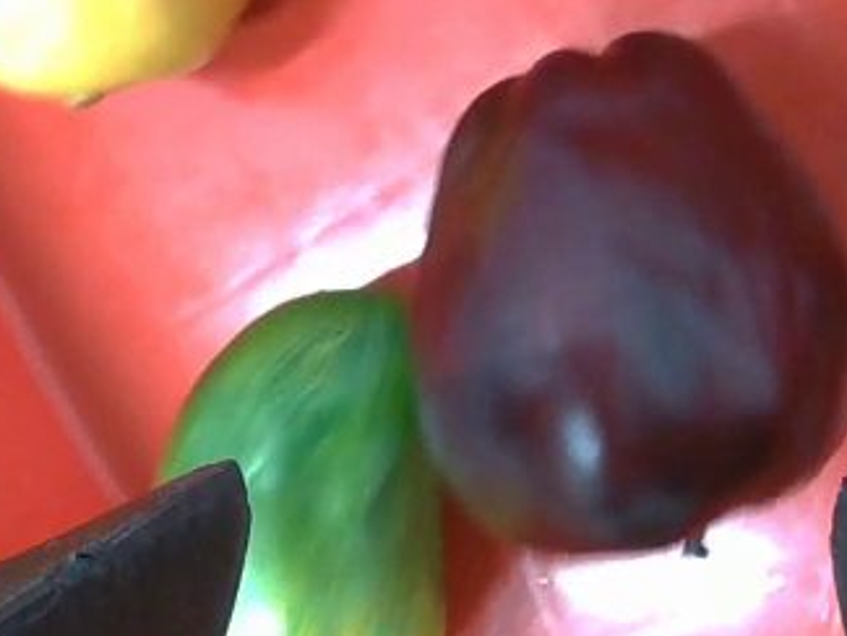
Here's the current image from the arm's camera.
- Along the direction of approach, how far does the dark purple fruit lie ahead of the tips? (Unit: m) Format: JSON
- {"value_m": 0.017}
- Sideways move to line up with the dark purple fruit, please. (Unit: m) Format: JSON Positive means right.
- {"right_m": 0.015}
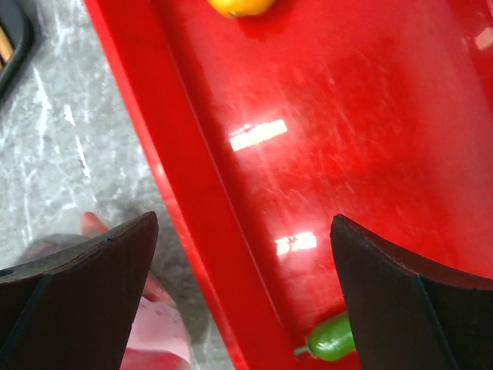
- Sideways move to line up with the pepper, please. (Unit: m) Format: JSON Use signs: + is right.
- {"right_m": 0.075}
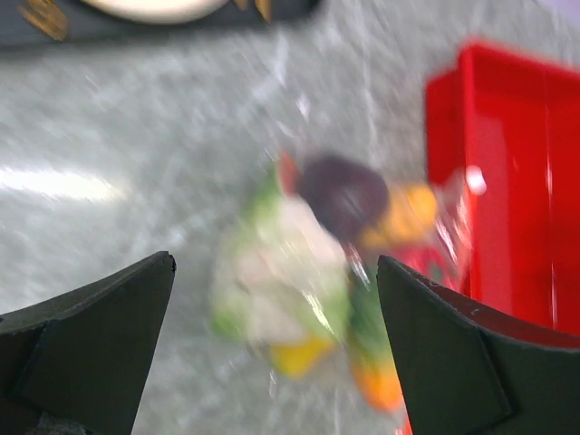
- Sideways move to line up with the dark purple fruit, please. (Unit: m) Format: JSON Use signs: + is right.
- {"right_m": 0.052}
